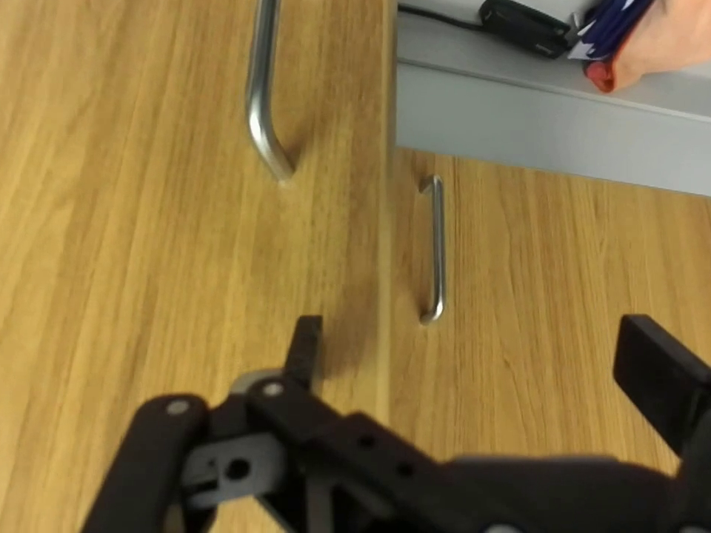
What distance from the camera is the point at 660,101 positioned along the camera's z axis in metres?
1.000

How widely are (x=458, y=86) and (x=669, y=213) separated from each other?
0.533 m

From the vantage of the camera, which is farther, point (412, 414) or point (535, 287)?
point (535, 287)

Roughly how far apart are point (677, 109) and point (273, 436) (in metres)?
1.132

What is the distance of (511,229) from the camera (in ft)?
1.367

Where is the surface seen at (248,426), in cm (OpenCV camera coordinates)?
(-2.2, 3.3, 11.3)

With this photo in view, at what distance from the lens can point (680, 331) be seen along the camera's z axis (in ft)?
1.386

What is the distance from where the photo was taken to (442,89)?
2.975ft

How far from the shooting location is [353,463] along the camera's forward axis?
8.6 centimetres

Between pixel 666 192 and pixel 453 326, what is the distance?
0.800 ft

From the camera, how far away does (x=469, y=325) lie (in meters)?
0.382

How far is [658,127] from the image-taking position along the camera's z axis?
39.09 inches

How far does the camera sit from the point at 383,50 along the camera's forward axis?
0.620 feet

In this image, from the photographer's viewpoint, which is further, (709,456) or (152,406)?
(152,406)

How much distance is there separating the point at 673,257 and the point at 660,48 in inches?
23.58

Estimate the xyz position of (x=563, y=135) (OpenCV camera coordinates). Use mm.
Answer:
(359, -226, 937)

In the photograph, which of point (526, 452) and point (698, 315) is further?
point (698, 315)

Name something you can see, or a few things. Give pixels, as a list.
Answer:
- cupboard door (92, 222)
